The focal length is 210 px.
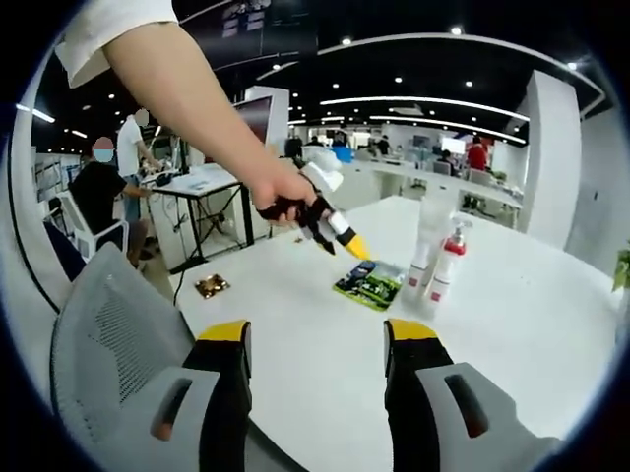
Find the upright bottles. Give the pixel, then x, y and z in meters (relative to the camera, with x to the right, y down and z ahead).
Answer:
(442,278), at (0.194, 0.072, 0.275)

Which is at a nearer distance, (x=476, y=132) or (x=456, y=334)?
(x=456, y=334)

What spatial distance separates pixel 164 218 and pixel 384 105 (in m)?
5.434

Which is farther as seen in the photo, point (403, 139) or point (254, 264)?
point (403, 139)

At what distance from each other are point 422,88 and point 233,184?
479.7 centimetres

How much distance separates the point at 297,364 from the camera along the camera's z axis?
239 millimetres

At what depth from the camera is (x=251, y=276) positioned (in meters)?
0.416

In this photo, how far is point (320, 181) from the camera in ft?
1.043

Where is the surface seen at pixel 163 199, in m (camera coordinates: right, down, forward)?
(-1.230, -0.267, 1.330)

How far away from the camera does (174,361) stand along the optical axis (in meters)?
0.201

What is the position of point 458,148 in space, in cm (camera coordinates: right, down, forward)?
(348.8, -206.2, 397.9)

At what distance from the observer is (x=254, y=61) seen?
0.439 metres

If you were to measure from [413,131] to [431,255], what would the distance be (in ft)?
18.277

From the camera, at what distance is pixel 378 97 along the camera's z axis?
423.9 centimetres

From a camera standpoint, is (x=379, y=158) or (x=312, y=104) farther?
(x=312, y=104)

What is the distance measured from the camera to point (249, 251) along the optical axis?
20.05 inches

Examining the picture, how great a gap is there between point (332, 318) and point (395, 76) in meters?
4.549

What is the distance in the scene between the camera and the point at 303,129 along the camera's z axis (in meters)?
4.761
